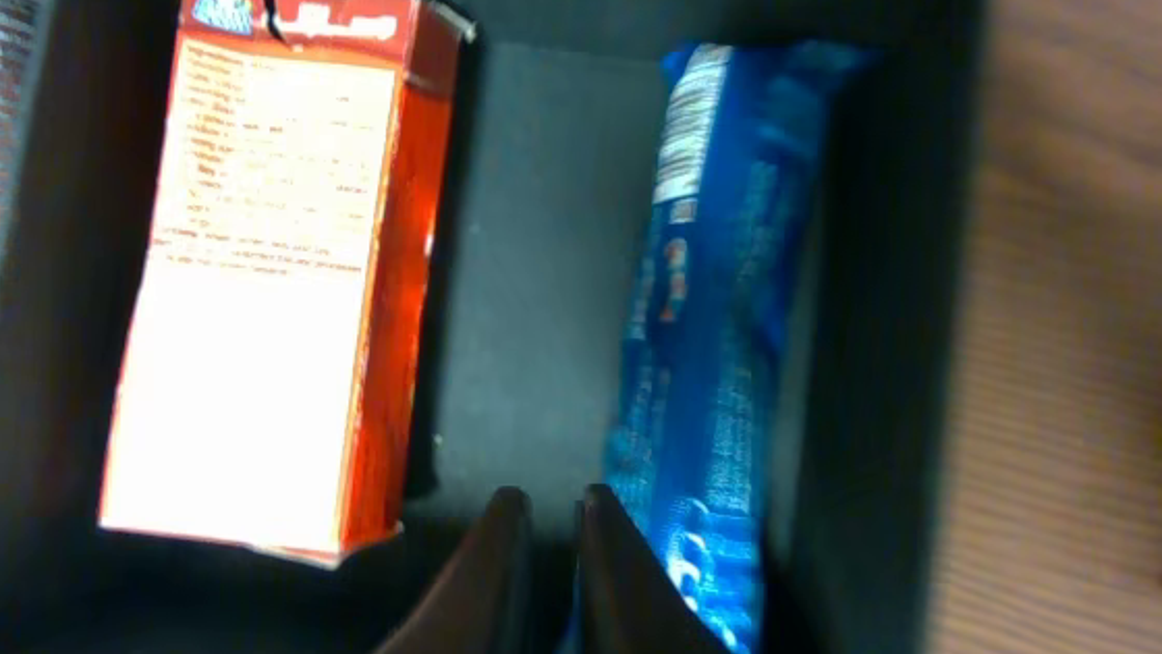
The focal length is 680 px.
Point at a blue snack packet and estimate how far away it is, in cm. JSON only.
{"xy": [752, 94], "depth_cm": 17.9}
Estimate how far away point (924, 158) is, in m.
0.146
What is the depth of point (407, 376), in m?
0.190
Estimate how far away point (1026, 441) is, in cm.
20.5
